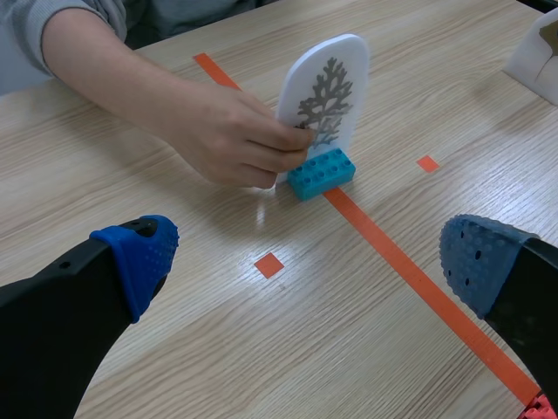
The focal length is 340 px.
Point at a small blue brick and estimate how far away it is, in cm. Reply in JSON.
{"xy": [328, 170], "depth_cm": 34.7}
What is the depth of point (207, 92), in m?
0.291
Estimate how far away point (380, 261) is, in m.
0.319
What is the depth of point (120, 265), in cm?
8.7
